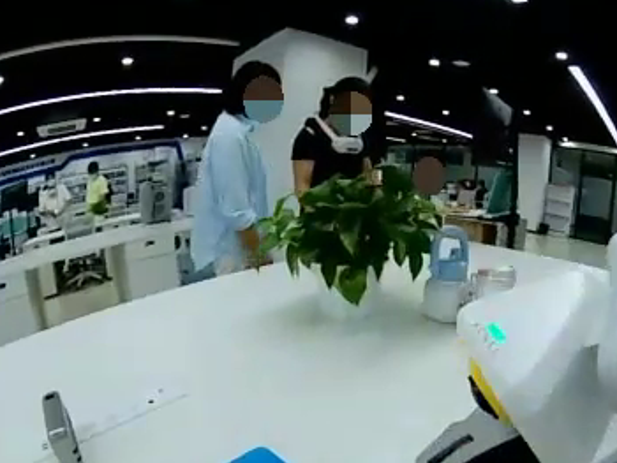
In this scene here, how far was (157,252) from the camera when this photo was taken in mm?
2556

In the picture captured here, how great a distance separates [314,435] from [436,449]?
309 millimetres

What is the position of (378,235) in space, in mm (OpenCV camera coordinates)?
(130, 6, 691)

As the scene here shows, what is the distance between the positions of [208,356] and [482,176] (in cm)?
518.5

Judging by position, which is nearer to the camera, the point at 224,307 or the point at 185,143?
the point at 224,307

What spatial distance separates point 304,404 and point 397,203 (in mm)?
417

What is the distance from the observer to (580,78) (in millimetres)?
3048

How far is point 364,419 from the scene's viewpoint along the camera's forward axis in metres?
0.439

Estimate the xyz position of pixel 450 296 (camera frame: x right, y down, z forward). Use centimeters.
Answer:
(29.5, 13.2, 72.4)

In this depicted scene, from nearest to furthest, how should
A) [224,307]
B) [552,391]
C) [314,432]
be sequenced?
[552,391], [314,432], [224,307]

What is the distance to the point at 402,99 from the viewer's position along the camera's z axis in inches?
196.00

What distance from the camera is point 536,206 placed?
5.153 m

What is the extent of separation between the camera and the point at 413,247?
71.5 centimetres

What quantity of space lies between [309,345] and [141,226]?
8.458 ft

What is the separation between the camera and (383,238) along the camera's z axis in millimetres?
693

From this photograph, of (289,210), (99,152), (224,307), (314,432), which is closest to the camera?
(314,432)

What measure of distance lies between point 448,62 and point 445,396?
4.210 meters

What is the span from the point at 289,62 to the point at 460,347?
297.0cm

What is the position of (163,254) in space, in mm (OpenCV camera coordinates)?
(-1070, 117, 2586)

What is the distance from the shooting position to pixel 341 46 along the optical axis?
10.657ft

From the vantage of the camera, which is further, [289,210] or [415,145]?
[415,145]

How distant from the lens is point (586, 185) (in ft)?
15.203

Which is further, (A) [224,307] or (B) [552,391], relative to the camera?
(A) [224,307]
